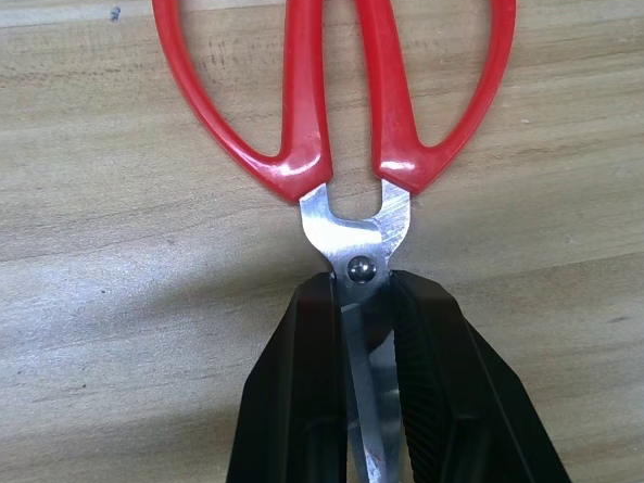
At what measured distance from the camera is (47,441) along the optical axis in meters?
0.097

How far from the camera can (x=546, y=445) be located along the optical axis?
0.191 feet

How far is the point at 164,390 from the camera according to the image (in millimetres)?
100

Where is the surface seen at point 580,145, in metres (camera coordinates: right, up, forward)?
(0.069, 0.026, 0.113)

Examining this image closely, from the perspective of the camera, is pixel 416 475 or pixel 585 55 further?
pixel 585 55

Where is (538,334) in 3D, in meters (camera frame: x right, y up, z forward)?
(0.056, -0.024, 0.109)

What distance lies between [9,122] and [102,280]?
1.71 inches

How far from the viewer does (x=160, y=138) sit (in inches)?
4.07

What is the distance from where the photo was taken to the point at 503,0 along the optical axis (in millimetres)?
105

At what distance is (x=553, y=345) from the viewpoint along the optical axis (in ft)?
0.357

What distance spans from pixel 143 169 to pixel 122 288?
0.094 feet

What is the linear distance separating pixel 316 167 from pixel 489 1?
0.065 meters

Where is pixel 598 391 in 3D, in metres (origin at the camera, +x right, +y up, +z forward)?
(0.072, -0.039, 0.109)

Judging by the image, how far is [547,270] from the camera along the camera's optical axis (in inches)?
4.33

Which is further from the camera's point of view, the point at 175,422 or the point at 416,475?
the point at 175,422

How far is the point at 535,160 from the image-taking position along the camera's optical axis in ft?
0.365

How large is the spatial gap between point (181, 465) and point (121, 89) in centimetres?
9.1

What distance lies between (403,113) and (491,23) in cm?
3.8

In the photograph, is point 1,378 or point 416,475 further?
point 1,378

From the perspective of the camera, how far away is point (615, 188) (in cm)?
11.3

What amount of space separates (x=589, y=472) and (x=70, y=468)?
12.7 centimetres
